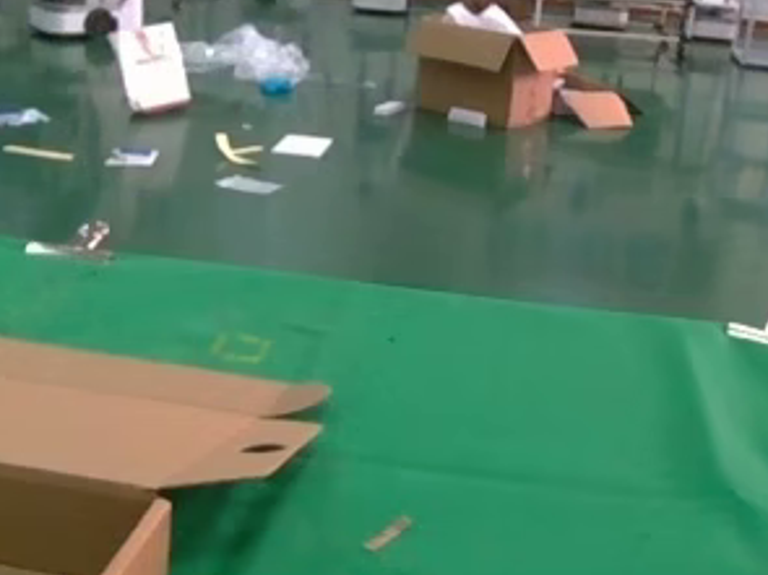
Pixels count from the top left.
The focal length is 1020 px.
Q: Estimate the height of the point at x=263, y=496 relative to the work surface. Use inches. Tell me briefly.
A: Its height is 0.0 in.
